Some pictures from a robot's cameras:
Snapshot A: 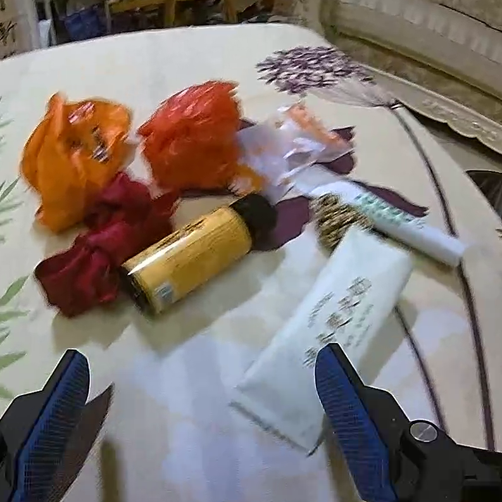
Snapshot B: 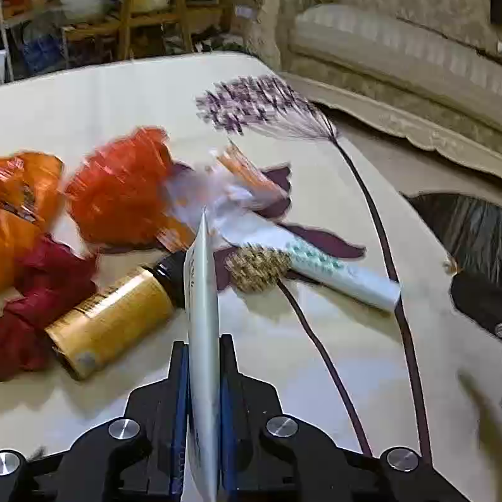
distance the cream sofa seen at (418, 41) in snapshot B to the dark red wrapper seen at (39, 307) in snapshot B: 1563 mm
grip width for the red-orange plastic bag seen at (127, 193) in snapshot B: 49 mm
